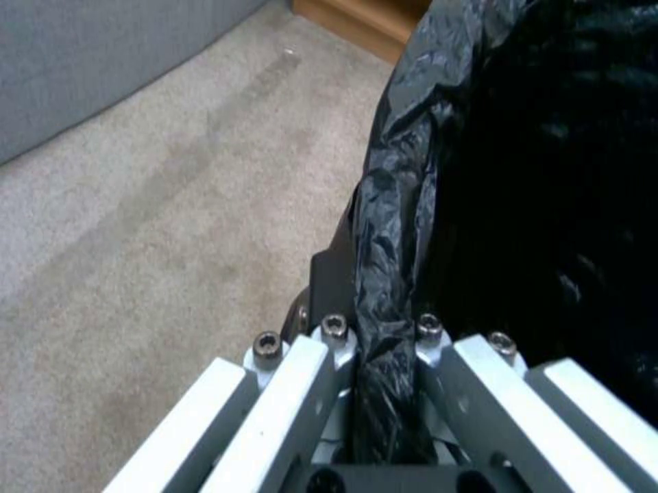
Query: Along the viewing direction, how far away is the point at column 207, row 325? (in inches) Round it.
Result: 16 in, roughly.
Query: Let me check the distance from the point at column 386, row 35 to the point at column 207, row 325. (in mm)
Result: My estimate is 796 mm.
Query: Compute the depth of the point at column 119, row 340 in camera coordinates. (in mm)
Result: About 364 mm.
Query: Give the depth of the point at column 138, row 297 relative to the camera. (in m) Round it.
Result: Somewhere near 0.40 m.
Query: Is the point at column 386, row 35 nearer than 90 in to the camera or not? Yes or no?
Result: yes
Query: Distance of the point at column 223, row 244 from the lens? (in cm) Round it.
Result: About 47 cm.
